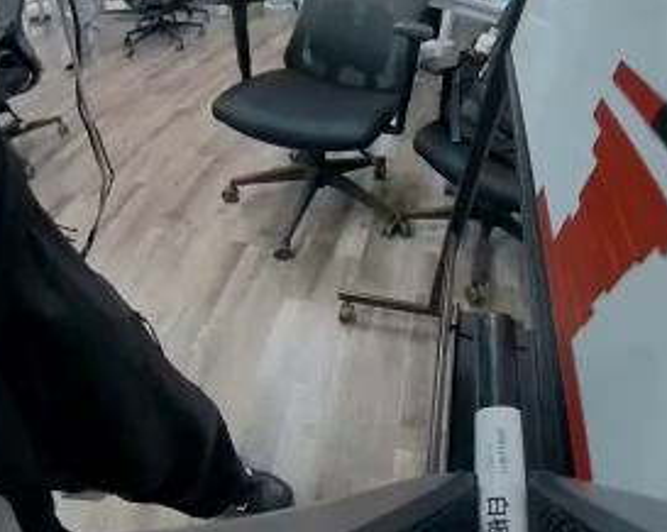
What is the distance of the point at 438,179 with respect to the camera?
1582 millimetres

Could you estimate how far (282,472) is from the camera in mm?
874

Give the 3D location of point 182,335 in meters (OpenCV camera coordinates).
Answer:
(-0.453, 0.193, 1.168)

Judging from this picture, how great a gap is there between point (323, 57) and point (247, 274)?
77.7cm

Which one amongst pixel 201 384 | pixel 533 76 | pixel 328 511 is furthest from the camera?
pixel 201 384

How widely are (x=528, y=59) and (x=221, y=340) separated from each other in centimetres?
105.1

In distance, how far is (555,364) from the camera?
131 millimetres

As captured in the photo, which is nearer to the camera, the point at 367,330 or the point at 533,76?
the point at 533,76

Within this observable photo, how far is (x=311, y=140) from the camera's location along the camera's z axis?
3.485 feet

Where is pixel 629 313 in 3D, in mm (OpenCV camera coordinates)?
(90, 14, 89)

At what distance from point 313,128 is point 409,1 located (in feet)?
1.930

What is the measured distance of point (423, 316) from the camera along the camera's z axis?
1.120 metres

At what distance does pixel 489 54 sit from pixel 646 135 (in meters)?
1.025

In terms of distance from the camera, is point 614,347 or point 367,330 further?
point 367,330

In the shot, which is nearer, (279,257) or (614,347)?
(614,347)

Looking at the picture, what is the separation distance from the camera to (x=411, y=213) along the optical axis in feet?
4.476

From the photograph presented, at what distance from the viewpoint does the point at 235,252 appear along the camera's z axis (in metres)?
1.369

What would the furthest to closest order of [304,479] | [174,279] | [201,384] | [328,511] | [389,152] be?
[389,152] → [174,279] → [201,384] → [304,479] → [328,511]

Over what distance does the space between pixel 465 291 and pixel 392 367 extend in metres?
0.361

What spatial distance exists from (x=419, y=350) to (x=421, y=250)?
41.1 cm

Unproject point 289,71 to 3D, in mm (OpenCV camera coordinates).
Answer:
(-192, -673, 1338)

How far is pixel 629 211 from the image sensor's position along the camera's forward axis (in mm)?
101

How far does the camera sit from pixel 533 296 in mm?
166
